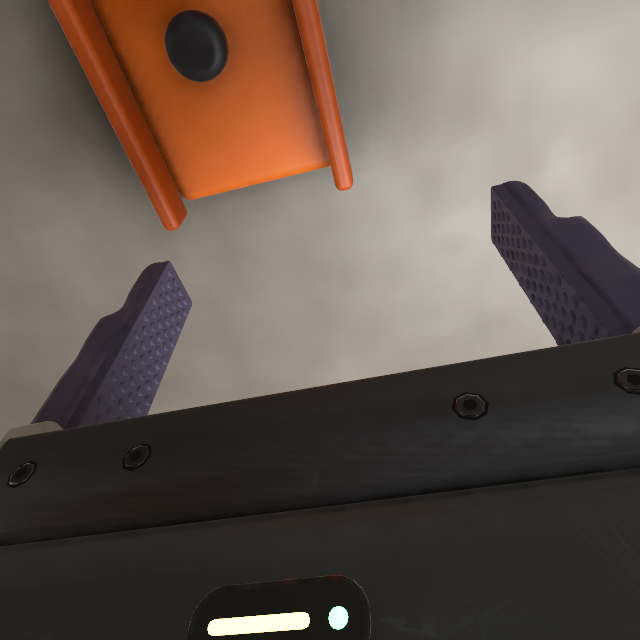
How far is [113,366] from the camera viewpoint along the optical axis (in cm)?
11.2

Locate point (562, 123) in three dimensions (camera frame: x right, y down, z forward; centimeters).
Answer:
(11.0, -8.9, 19.5)

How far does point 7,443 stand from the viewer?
0.252 ft

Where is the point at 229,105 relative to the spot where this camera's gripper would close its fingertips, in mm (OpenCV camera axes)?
(-41, -66, 32)

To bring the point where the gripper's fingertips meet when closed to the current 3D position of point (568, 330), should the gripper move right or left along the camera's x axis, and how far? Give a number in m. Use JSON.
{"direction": "right", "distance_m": 0.053}

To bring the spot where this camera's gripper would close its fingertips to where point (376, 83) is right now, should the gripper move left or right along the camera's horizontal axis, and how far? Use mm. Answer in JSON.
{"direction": "right", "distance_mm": 22}

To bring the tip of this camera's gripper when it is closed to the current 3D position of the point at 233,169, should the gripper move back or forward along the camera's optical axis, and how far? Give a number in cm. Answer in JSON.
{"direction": "forward", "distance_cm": 4.8}

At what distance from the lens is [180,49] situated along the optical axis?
5.96 inches

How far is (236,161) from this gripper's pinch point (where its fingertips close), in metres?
0.08

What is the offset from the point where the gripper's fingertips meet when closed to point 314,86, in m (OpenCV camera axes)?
(-0.005, -0.063, 0.011)

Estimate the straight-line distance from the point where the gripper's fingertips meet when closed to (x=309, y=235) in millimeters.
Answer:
85

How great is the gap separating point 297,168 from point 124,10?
8.7 cm

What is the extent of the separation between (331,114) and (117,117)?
0.08 m

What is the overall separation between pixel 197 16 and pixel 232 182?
6.9 cm

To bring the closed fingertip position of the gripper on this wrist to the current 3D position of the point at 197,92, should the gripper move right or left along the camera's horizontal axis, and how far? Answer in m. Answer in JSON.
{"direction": "left", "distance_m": 0.054}

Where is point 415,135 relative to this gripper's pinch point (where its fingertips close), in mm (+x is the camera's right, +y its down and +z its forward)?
(42, -61, 49)

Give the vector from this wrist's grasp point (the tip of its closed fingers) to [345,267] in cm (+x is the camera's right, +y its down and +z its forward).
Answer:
(1.2, -0.5, 9.3)

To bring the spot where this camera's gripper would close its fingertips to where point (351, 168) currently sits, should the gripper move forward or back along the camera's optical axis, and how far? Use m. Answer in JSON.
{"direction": "forward", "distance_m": 0.041}

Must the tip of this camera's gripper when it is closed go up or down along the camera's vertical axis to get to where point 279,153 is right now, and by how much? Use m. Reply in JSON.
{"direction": "up", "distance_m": 0.051}

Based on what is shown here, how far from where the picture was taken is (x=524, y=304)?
0.26 meters
